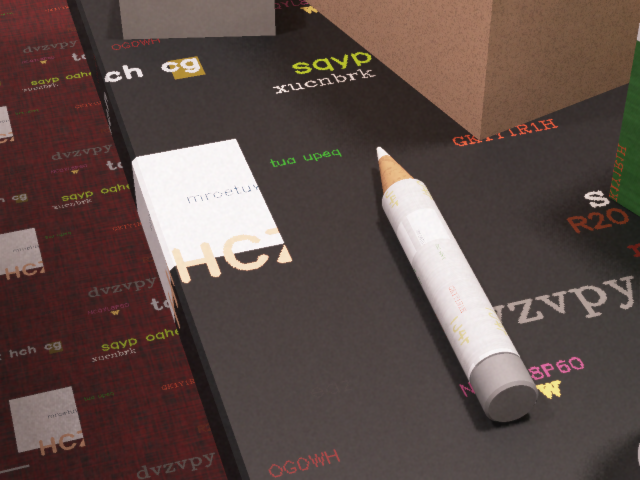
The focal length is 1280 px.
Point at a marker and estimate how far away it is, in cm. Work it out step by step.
Location: (456, 296)
Opposite edges: (426, 293), (471, 271)
Apparent size = sqrt((471 - 426)^2 + (293 - 271)^2) = 50 px
Actual size ≈ 1.7 cm
Depth = focal length * actual size / apparent size = 1280 * 1.7 / 50 = 43.5 cm
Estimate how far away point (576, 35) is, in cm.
51.7
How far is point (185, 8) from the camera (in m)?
0.57
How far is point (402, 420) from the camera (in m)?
0.40
